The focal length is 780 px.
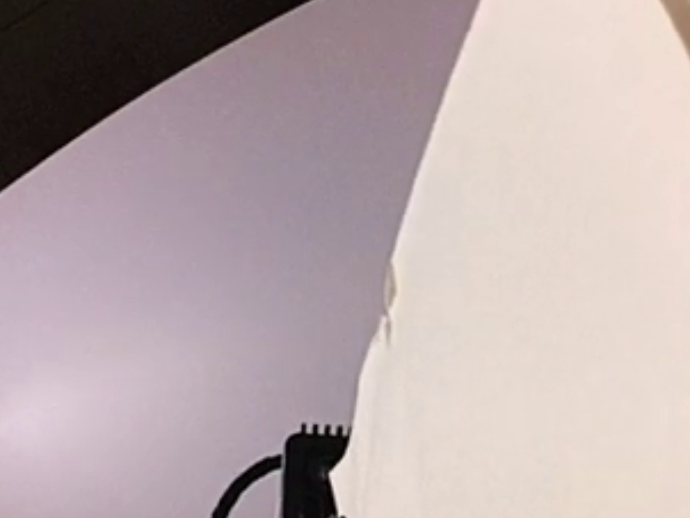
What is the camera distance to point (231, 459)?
686 millimetres

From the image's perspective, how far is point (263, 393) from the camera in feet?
2.30

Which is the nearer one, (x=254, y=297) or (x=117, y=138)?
(x=254, y=297)

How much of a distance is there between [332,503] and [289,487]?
0.064ft

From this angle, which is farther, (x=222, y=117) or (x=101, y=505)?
(x=222, y=117)

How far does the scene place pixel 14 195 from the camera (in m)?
0.79

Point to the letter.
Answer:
(613, 407)

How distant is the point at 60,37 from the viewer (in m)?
3.10

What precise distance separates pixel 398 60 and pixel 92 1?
8.718 feet

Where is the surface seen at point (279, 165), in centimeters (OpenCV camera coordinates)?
(-6.4, -9.1, 76.2)

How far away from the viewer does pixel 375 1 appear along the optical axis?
0.81 meters

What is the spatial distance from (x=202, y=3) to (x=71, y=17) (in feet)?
1.99

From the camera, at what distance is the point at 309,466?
0.30 meters

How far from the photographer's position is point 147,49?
3.42 meters

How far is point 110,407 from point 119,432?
0.084ft

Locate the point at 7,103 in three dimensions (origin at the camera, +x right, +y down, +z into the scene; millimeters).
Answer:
(-1480, -699, 3201)

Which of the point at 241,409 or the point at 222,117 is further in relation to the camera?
the point at 222,117

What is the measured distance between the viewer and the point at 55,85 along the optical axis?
3290mm
